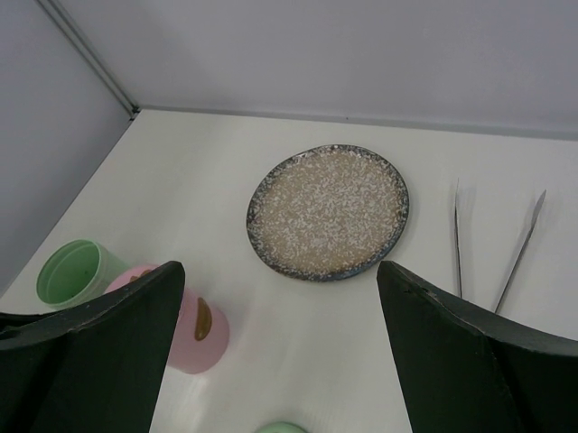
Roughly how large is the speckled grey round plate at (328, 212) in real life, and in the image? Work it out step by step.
Real size ≈ 27.3 cm
Edge pixels: (252, 244), (405, 183)
Size in pixels = √((405 − 252)² + (244 − 183)²) = 165 px
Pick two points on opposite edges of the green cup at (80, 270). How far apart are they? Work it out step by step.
Real size ≈ 10.6 cm
Edge pixels: (46, 304), (104, 248)
Size in pixels = √((104 − 46)² + (304 − 248)²) = 81 px
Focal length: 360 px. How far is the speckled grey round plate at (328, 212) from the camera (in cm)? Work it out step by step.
Distance = focal length × real size ÷ size in pixels = 360 × 27.3 ÷ 165 = 59.6 cm
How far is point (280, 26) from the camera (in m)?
0.62
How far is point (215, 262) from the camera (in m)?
0.62
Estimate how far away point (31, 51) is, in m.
0.75
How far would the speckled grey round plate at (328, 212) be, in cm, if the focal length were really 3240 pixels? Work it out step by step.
Distance = focal length × real size ÷ size in pixels = 3240 × 27.3 ÷ 165 = 536.1 cm
